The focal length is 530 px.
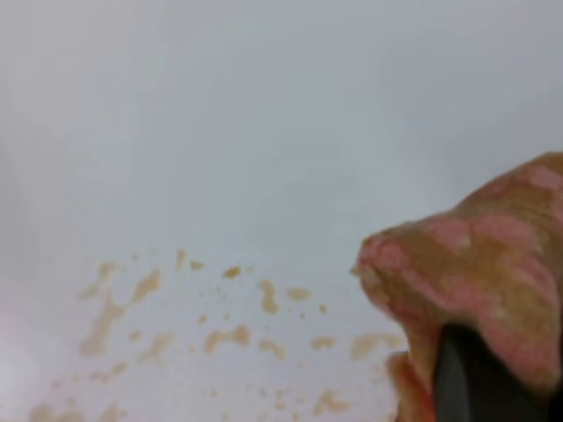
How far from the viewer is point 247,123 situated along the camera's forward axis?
0.197 m

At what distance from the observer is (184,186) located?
0.646 ft

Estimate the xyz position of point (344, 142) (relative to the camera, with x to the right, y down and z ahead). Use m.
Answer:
(0.025, -0.029, 0.186)

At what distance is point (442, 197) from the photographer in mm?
172

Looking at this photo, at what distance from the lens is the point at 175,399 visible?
0.177 m

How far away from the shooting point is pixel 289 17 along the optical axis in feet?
0.671

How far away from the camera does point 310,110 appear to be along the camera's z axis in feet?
0.631

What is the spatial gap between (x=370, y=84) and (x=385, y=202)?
0.044 m

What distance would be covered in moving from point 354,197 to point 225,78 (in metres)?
0.070

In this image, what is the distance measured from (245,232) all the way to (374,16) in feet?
0.301

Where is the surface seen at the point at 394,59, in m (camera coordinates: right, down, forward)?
(0.043, -0.059, 0.189)

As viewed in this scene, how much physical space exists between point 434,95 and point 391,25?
32 mm

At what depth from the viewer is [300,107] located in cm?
19.4

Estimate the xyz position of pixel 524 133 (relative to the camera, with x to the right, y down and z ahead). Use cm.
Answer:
(8.0, -3.0, 17.1)

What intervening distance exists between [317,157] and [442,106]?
45mm

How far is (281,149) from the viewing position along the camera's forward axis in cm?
19.1

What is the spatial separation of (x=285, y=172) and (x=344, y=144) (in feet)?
0.074

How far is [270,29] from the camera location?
205mm
